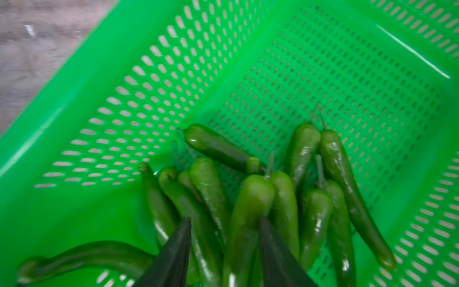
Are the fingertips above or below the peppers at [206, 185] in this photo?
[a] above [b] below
b
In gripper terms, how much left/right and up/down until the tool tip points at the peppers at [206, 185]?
Left: 0.5 inches, up: 0.2 inches.
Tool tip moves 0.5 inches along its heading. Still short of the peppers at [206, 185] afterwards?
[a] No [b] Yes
b
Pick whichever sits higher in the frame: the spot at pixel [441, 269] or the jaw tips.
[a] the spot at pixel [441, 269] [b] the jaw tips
b
